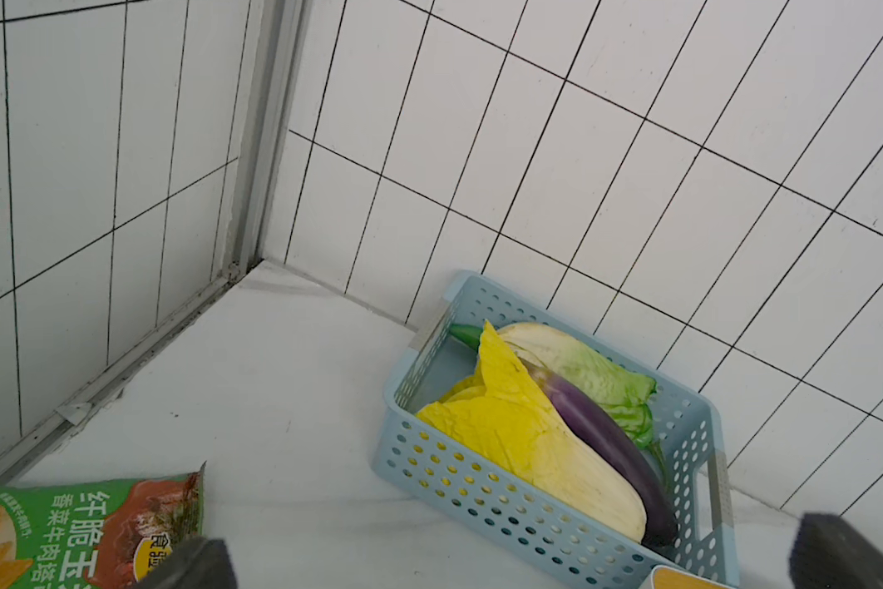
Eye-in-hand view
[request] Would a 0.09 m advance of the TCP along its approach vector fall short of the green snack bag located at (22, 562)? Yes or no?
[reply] yes
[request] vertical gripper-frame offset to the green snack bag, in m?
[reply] You need 0.193 m down.
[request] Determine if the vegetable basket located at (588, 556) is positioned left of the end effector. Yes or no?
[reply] no
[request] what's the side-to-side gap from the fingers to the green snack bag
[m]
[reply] Around 0.246 m to the left.
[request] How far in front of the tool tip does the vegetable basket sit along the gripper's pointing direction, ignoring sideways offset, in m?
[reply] Roughly 0.214 m.
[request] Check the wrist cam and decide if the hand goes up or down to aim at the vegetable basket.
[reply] It has to go down to point at the vegetable basket.
